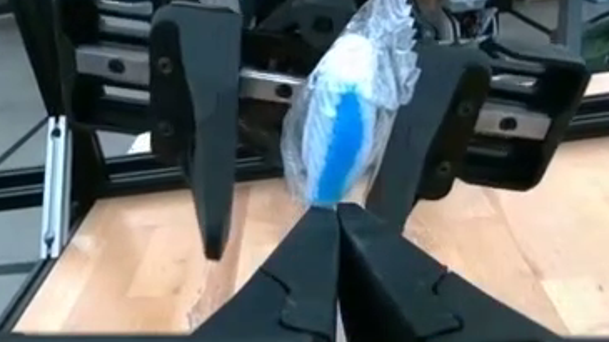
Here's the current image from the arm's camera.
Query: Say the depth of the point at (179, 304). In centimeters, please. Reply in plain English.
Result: Measured from the camera, the point at (179, 304) is 44.0 cm away.
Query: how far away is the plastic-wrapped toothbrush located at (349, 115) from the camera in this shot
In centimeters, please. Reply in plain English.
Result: Relative to the camera, the plastic-wrapped toothbrush located at (349, 115) sits at a depth of 11.2 cm.
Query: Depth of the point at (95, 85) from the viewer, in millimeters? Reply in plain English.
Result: From the viewpoint of this photo, the point at (95, 85) is 200 mm away.
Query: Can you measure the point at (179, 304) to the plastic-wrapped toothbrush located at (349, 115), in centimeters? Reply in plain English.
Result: The Euclidean distance from the point at (179, 304) to the plastic-wrapped toothbrush located at (349, 115) measures 36.6 cm.
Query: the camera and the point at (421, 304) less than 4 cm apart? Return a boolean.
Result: false
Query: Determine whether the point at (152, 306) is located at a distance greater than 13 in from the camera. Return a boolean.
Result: true
